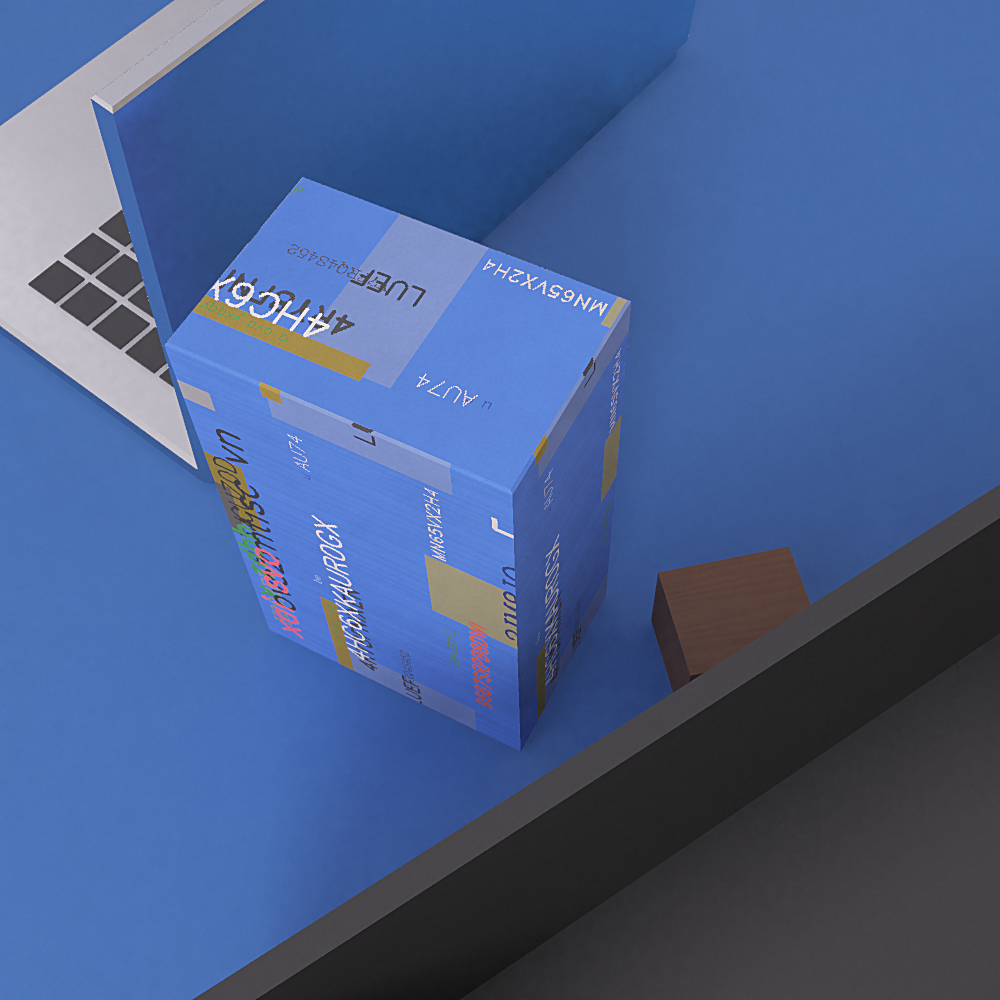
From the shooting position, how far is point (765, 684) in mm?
345

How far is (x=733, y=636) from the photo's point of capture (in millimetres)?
435

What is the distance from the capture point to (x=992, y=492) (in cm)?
36.0

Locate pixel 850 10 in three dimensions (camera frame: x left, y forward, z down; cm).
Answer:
(-16.5, 64.5, -23.0)

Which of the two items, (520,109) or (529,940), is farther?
(520,109)

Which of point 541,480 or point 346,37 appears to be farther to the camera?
point 346,37

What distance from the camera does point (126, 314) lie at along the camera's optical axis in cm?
54.0

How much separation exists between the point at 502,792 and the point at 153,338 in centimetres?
22.6

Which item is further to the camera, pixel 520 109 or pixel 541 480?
pixel 520 109

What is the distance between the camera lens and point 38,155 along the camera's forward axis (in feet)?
1.93

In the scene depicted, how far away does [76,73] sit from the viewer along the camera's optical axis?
61.7 centimetres

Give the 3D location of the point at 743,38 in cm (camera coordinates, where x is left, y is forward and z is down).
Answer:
(-11.3, 63.6, -21.4)

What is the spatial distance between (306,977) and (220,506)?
234 millimetres

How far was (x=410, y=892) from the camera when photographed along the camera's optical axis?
0.31 m

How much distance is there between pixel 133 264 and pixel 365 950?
33.1cm

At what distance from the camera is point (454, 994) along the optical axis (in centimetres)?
39.9

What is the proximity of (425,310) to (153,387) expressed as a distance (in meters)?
0.21
